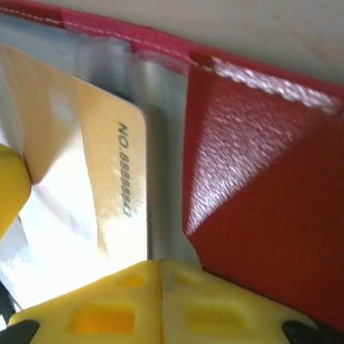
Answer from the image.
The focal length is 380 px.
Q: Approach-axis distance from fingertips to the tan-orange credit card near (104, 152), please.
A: 0.2 in
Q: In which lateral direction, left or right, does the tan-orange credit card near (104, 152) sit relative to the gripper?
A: Left
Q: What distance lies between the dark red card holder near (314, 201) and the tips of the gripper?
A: 1.9 in
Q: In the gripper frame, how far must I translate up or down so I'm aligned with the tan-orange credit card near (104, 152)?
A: Up: 1.3 in
